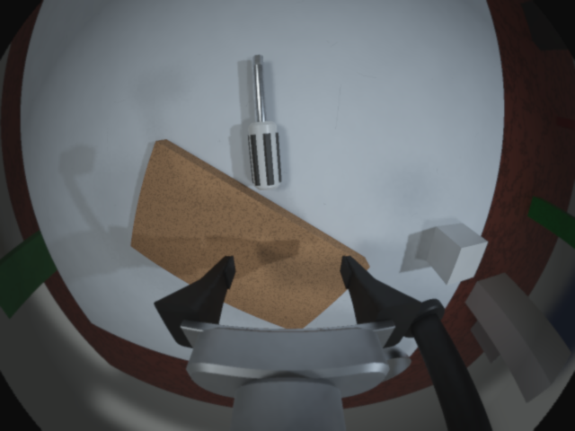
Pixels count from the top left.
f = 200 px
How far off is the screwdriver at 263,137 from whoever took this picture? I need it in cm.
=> 15.2 centimetres
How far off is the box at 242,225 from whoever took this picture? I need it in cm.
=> 18.8 centimetres
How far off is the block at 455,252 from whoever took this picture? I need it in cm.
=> 16.9 centimetres
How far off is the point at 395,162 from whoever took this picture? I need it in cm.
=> 18.1 centimetres
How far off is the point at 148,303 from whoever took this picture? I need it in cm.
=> 27.7 centimetres
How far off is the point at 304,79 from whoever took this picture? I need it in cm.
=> 15.3 centimetres
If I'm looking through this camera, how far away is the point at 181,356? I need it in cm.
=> 35.6 centimetres
